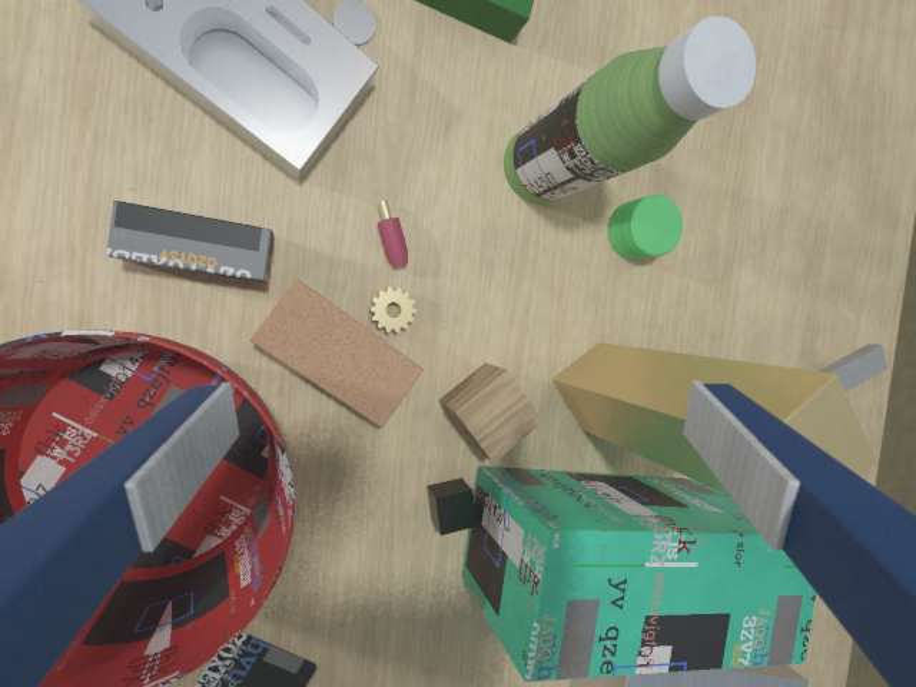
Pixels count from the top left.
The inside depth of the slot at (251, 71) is 2.1 centimetres.
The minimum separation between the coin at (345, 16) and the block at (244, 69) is 0.7 centimetres.
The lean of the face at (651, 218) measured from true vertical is 90 deg.
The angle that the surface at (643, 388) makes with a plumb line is 0 deg.
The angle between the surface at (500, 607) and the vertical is 0 deg.
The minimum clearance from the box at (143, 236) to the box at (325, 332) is 1.1 centimetres.
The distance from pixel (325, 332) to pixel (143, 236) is 9.0 centimetres.
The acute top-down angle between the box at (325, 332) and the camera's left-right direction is 37 deg.
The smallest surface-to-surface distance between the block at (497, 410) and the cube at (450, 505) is 2.0 centimetres.
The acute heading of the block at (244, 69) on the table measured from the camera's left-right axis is 36 deg.
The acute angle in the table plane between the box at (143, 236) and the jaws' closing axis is 9 deg.
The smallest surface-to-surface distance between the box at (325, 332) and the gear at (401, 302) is 0.4 centimetres.
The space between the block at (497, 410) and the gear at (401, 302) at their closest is 4.7 centimetres.
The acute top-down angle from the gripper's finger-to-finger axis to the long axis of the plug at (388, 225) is 74 deg.
